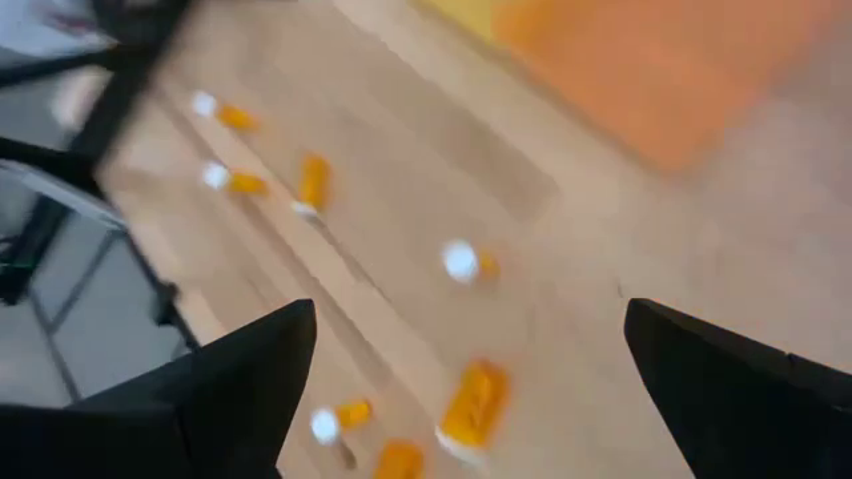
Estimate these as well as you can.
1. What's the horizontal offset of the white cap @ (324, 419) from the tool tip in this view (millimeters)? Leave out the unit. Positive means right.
-101
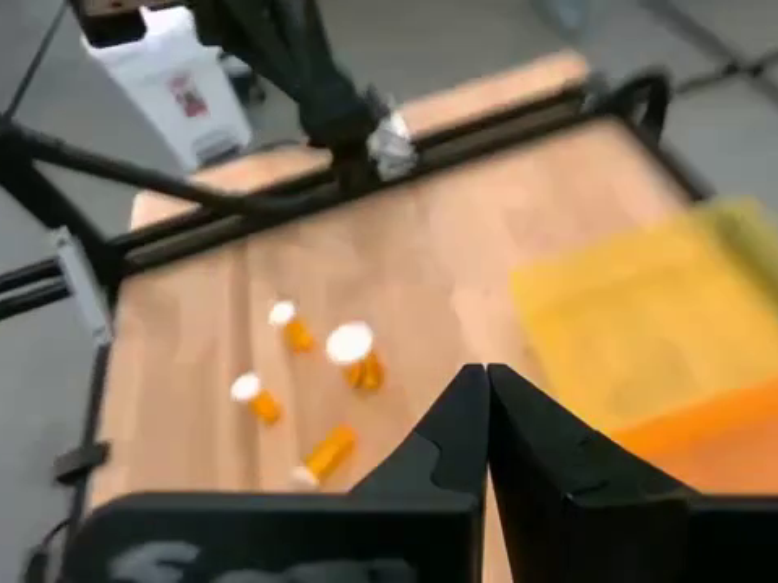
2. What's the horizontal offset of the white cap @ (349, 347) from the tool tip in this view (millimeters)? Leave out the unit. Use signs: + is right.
-90
